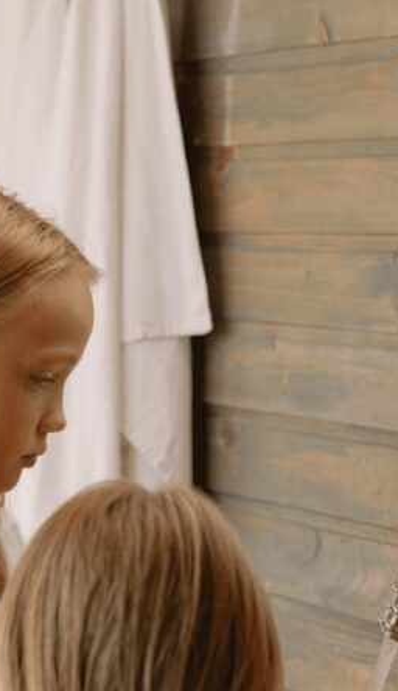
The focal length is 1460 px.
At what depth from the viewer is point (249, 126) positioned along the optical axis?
1797 millimetres

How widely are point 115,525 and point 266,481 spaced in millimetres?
948

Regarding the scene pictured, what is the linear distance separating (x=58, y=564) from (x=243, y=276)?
1.00 meters

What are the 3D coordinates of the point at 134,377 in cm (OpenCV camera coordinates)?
(-8, 4, 182)

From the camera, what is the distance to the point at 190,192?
1.81m

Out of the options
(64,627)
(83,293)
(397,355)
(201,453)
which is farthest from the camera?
(201,453)

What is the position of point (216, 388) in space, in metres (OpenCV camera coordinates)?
(0.02, 0.05, 1.86)

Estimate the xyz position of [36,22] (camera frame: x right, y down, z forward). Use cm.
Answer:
(-21, -41, 191)

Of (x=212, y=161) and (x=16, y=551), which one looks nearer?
(x=16, y=551)

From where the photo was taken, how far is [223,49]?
1.84 meters

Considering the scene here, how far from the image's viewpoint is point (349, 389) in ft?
5.47

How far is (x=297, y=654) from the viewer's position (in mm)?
1753

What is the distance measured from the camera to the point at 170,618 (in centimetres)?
83

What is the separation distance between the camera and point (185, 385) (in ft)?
5.99

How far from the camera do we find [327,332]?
5.56 feet

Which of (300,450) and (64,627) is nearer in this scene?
(64,627)

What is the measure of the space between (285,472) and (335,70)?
473 mm

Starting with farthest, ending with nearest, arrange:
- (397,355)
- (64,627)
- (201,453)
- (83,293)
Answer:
(201,453)
(397,355)
(83,293)
(64,627)

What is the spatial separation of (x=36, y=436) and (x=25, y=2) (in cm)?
86

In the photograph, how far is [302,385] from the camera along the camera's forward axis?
1.73 m

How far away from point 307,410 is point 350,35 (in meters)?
0.43

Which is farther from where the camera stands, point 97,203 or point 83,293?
point 97,203

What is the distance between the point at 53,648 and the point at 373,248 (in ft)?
2.93
